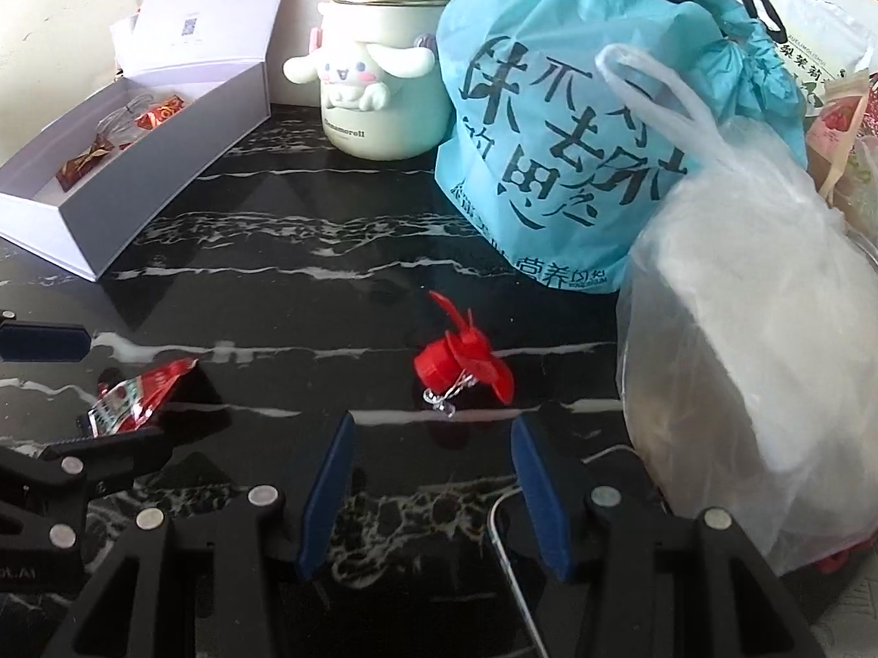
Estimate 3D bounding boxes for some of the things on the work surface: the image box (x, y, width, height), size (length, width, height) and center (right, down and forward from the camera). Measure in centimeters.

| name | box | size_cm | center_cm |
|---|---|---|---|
| red plastic toy | [414, 291, 100, 125] | [4.5, 2.6, 2.8] | [0.6, 1.8, 15.8] |

